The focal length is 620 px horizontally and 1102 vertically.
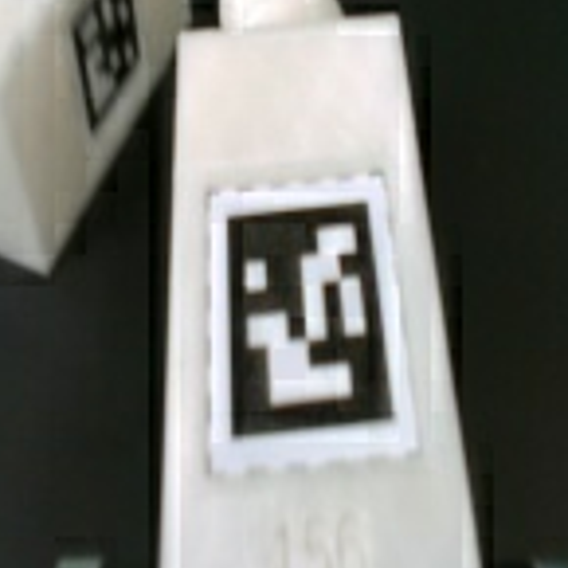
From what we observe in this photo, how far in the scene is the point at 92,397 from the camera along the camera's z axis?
135 mm

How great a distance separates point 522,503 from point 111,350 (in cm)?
9.0

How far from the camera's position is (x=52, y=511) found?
0.414 ft

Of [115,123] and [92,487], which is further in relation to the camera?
[115,123]

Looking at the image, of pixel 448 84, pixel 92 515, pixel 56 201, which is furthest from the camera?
pixel 448 84

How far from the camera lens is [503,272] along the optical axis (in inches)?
5.79

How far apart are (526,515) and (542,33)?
0.279 feet

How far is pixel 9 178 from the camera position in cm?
13.5

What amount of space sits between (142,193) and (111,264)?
0.014 m

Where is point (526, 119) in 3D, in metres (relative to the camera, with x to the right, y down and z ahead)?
(0.064, -0.024, 0.164)

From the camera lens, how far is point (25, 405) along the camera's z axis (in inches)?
5.28

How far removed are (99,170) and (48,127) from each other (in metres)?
0.019

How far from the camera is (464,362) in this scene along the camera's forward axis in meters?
0.139

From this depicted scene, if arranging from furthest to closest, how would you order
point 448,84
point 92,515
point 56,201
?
point 448,84 > point 56,201 > point 92,515

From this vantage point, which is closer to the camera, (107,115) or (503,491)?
(503,491)

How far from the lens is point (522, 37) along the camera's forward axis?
174mm

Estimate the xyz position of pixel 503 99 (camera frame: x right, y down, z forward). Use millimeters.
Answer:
(59, -28, 166)

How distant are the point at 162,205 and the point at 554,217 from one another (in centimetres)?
9.7

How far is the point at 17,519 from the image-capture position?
4.94 inches

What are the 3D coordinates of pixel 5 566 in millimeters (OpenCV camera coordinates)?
(-55, 31, 122)

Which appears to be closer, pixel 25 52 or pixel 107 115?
pixel 25 52

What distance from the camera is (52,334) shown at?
14.0cm

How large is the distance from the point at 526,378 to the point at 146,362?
8.4 cm
